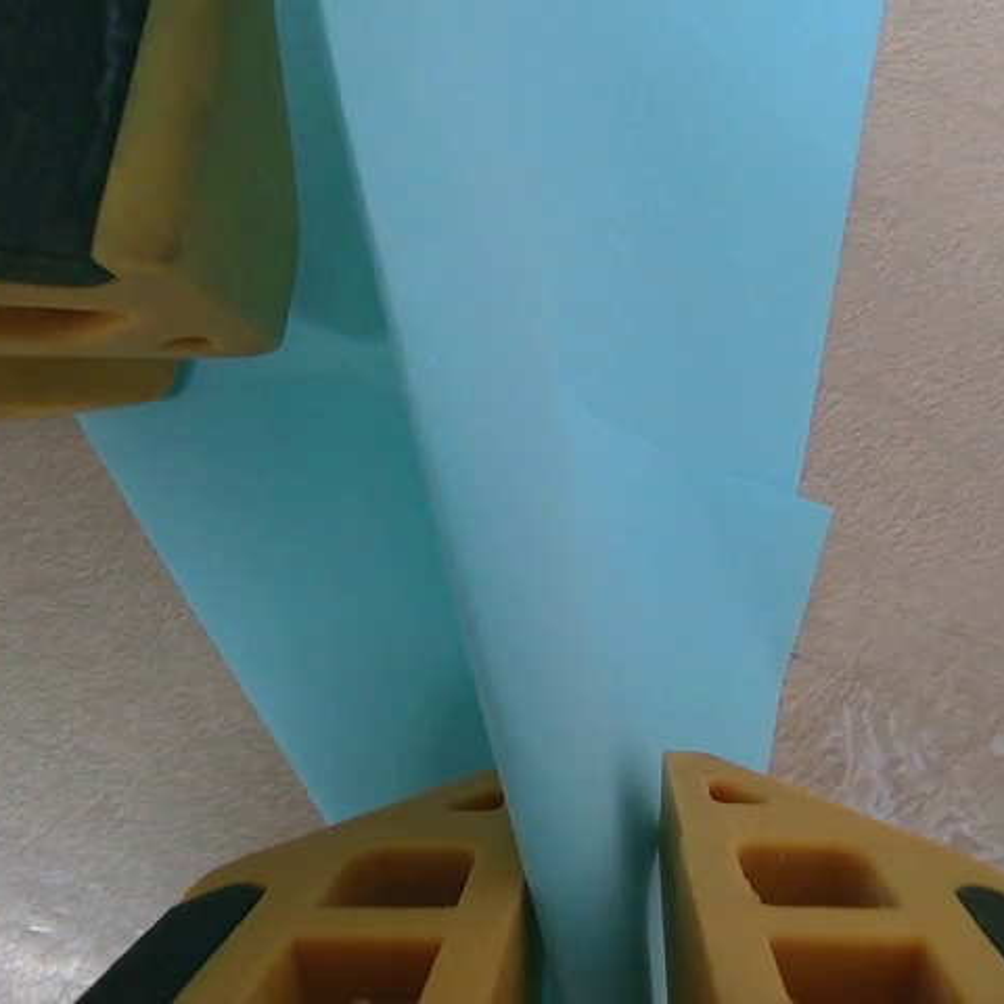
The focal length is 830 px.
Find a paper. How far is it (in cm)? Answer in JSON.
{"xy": [605, 189], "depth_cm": 10.6}
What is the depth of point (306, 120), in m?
0.097
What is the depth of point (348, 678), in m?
0.094
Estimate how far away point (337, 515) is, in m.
0.095
